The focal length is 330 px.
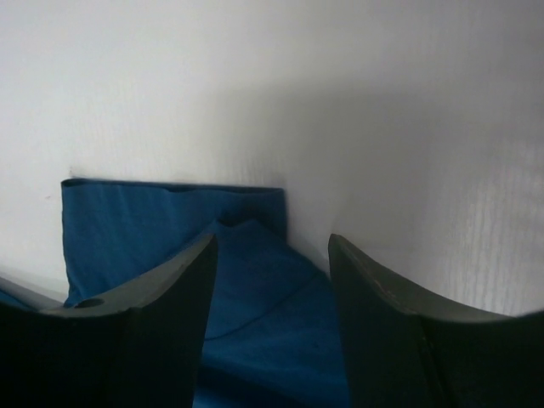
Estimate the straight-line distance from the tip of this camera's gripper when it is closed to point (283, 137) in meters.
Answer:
0.047

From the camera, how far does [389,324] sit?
7.2cm

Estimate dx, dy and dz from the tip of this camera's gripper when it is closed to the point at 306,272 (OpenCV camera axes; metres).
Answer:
(0.017, 0.016, 0.006)

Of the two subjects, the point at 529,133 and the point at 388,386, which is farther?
the point at 529,133

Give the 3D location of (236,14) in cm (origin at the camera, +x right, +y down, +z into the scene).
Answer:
(-1.7, -8.3, 14.7)

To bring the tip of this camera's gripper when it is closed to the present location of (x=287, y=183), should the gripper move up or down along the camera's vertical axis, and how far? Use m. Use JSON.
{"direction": "up", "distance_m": 0.026}

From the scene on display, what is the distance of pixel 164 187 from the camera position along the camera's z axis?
185 millimetres

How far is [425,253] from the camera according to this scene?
5.37 inches

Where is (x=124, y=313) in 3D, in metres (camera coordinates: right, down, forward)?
(-0.030, 0.022, 0.064)

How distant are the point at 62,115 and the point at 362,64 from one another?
0.611 ft

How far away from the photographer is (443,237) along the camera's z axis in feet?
0.433

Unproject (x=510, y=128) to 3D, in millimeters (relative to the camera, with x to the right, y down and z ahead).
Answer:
(84, -25, 116)

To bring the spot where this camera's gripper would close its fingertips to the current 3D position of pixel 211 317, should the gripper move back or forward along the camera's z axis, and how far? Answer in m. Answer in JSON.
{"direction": "forward", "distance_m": 0.033}

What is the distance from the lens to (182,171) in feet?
0.584

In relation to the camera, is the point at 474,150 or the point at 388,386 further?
the point at 474,150

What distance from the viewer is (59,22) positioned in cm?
19.2

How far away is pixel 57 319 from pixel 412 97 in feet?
0.423

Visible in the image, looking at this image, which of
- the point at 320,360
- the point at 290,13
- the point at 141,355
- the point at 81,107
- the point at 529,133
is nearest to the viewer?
the point at 141,355

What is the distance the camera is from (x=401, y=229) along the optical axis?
138 millimetres

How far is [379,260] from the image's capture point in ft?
0.475

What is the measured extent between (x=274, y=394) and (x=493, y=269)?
131mm

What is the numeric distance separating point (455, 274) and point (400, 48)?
92mm

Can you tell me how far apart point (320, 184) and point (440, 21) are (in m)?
0.074

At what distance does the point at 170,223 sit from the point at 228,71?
8.8 cm

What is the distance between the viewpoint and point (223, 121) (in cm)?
16.1

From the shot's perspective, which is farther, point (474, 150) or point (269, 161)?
point (269, 161)

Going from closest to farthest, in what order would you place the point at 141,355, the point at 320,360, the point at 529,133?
the point at 141,355 < the point at 529,133 < the point at 320,360
